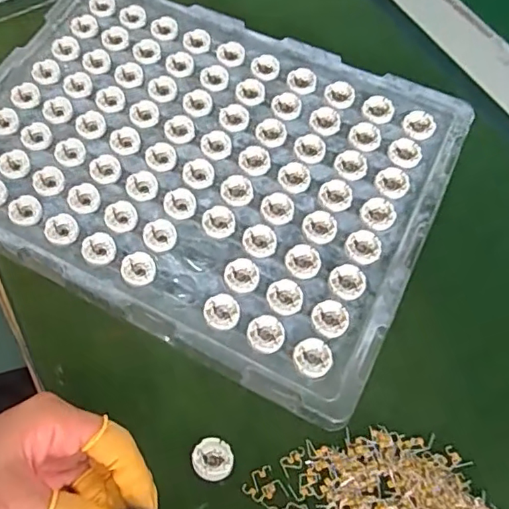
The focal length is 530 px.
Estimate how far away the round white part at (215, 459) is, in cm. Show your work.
Endpoints: (212, 436), (212, 482)
True size: about 2.7 cm
Size in pixels = 482 - 436 = 46 px
Depth = focal length * true size / size in pixels = 530 * 2.7 / 46 = 31.1 cm
